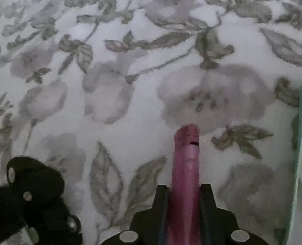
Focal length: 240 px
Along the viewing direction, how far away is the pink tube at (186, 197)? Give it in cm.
11.3

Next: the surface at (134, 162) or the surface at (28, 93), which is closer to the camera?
surface at (134, 162)

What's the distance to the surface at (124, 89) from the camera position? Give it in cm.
18.3

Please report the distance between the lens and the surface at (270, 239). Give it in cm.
10.7

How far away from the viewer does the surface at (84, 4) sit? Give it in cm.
27.2

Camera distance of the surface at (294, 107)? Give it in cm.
13.4

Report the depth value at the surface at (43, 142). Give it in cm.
18.9

